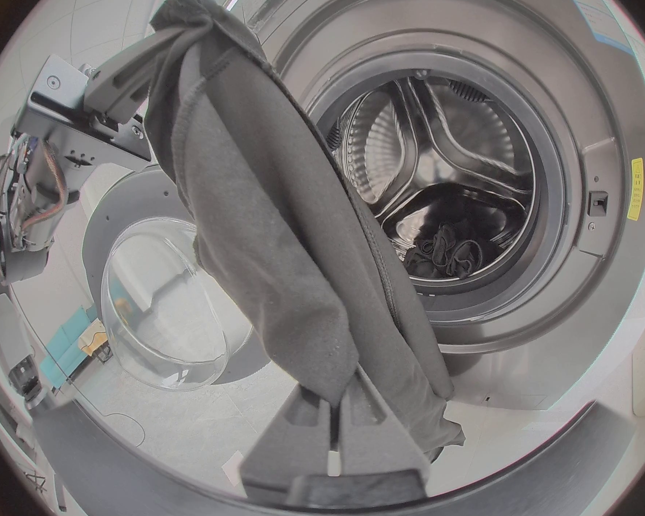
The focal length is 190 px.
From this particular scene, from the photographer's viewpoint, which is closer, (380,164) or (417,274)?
(417,274)

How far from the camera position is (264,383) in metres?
0.608

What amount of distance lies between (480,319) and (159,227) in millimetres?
477

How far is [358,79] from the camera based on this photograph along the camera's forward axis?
0.127m

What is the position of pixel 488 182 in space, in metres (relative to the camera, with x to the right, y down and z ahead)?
(0.360, -0.163, 0.306)

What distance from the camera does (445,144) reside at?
0.310 meters

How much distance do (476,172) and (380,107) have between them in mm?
265

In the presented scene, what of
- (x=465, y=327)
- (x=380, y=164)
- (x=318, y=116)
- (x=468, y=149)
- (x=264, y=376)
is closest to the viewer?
(x=318, y=116)

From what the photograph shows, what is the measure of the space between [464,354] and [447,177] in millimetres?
362

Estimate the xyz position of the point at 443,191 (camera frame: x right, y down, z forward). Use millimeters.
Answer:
(286, -156, 381)

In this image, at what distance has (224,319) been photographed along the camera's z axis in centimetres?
24.4

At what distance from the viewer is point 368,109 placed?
37.4cm

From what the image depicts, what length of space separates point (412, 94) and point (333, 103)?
0.301m

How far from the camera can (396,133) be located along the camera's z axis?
1.205 feet

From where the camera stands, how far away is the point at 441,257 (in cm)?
30.1

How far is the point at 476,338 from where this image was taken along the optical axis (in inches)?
8.14

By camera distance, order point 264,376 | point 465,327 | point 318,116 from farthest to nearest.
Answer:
point 264,376 → point 465,327 → point 318,116

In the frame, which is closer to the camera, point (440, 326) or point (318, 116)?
point (318, 116)

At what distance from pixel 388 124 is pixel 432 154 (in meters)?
0.128

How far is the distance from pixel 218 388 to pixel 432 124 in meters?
1.119

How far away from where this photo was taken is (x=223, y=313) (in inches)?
9.66

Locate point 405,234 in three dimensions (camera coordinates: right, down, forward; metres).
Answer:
(0.241, -0.067, 0.518)

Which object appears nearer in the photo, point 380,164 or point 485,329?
point 485,329
